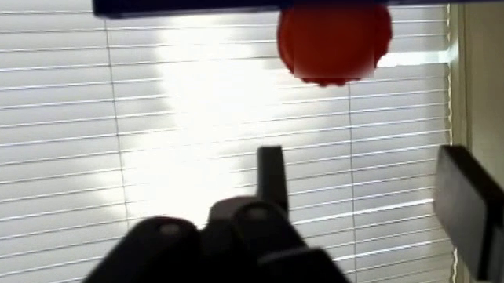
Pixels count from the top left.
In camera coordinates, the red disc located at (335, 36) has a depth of 14.8 centimeters.
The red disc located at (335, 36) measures 2.9 centimeters across.
